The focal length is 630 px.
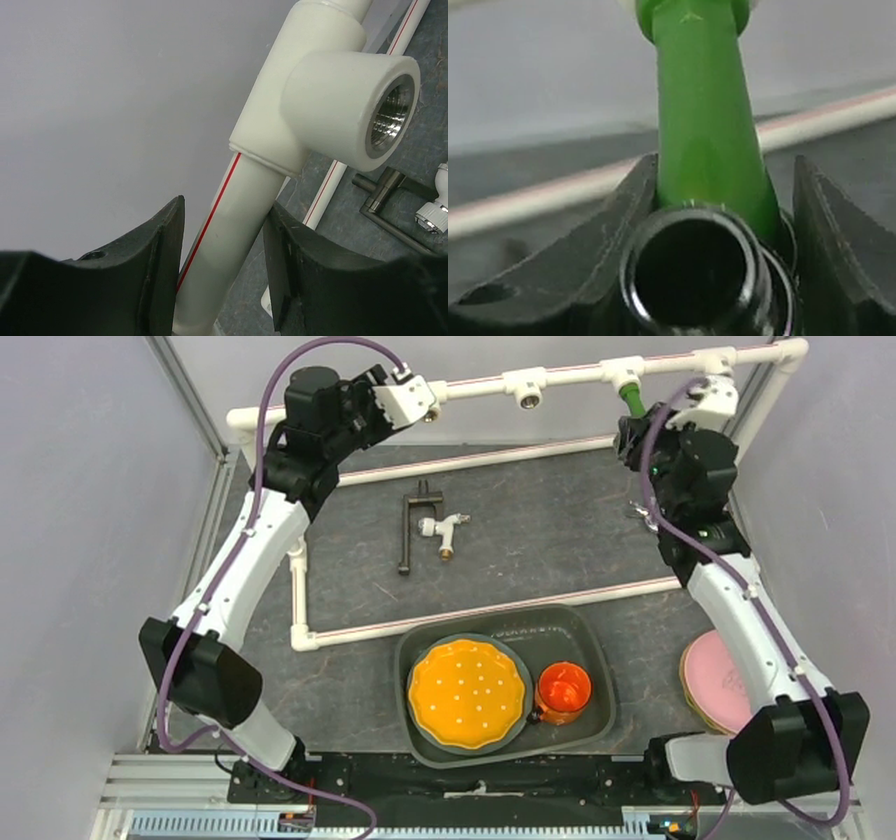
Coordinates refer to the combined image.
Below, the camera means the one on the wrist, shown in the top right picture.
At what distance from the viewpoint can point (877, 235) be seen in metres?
0.10

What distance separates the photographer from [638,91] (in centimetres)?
65.3

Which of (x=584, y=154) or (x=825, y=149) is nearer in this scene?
(x=825, y=149)

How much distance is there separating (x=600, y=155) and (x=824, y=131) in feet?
0.77

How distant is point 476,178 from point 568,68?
0.17 metres

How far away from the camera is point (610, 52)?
0.61 meters

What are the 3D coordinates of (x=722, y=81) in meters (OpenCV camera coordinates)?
(0.010, -0.017, 0.124)

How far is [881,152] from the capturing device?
537 mm

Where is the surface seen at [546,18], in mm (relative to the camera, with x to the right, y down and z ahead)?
(-116, -139, 588)

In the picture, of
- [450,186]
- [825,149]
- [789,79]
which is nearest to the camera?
[825,149]

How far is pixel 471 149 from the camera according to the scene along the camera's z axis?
75.1cm

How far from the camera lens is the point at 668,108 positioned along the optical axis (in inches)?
4.87

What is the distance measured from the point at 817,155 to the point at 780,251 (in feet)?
1.59

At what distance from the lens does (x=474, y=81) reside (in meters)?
0.68

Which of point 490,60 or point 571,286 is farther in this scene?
point 490,60

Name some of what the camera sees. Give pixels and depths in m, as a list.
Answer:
- green spout (700, 99): 0.121 m

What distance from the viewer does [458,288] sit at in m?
0.64

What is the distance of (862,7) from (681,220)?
1.590ft
